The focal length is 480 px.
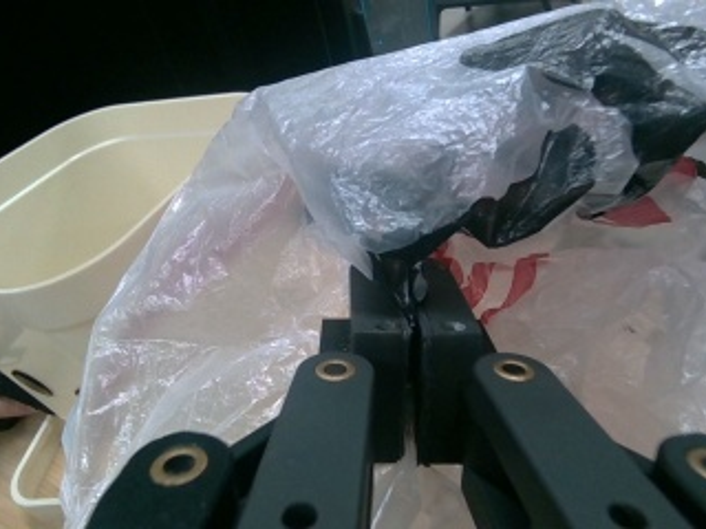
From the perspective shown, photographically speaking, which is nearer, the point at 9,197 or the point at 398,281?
the point at 398,281

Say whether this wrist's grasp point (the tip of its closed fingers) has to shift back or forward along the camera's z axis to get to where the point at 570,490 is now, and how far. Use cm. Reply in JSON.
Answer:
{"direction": "back", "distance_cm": 6.2}

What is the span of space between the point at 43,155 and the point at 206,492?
35.6cm

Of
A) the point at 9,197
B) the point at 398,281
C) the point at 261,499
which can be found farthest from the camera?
the point at 9,197

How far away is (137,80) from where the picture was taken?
55.05 inches

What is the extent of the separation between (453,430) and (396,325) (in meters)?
0.020

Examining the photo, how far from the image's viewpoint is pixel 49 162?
335mm

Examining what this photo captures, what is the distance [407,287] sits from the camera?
0.297 ft

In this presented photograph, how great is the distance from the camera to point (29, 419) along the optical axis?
529mm

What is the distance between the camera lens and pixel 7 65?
1.153 m

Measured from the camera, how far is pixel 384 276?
91mm

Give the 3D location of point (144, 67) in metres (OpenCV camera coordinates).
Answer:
(-0.611, -0.580, 1.403)

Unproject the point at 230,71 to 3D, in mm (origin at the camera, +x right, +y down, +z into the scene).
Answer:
(-405, -640, 1587)

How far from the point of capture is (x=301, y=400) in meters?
0.066

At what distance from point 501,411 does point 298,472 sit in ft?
0.092

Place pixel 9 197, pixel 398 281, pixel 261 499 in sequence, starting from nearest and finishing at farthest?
pixel 261 499, pixel 398 281, pixel 9 197

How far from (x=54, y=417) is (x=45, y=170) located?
29.3 cm

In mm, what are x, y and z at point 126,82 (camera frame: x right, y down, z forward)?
(-650, -524, 1376)

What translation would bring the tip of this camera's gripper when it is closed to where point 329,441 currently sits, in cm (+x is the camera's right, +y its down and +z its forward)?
(-1.2, 1.5, -5.4)

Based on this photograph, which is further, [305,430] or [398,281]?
[398,281]

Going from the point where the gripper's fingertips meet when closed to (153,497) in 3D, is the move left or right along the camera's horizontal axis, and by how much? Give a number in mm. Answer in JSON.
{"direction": "left", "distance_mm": 31}

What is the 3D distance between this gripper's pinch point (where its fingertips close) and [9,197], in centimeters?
31.2

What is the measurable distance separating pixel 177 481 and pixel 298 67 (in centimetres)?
186.2

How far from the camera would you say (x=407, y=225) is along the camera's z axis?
0.086 m

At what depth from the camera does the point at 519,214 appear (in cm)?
9.0

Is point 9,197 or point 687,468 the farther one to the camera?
point 9,197

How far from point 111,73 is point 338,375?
1538 millimetres
